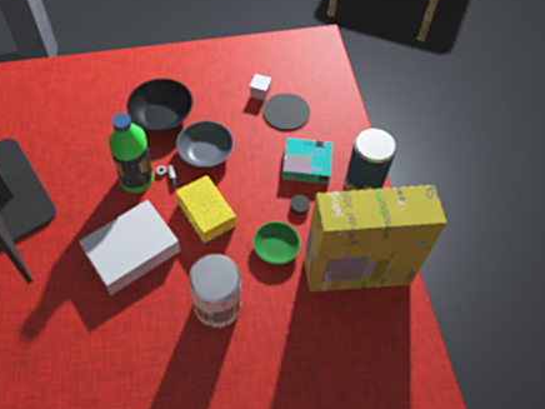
Estimate the distance between the camera and the bottle @ <130, 154>. About 94.2 cm.
Can you tell me which is farther away, pixel <165, 259> or the bowl @ <159, 104>? The bowl @ <159, 104>.
Along the viewing direction, how far away is the box @ <308, 160>? About 106.0 cm.
